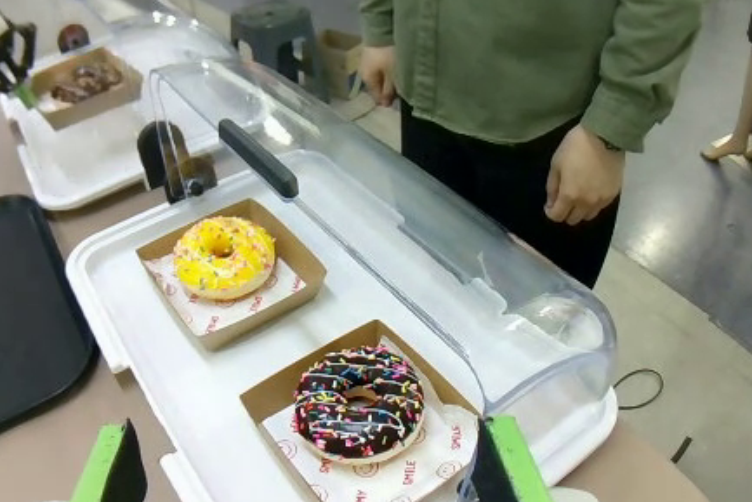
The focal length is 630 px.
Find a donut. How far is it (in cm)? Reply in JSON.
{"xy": [360, 396], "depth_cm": 43.3}
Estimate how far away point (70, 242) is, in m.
0.647
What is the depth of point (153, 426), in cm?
46.9
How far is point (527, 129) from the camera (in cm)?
66.4
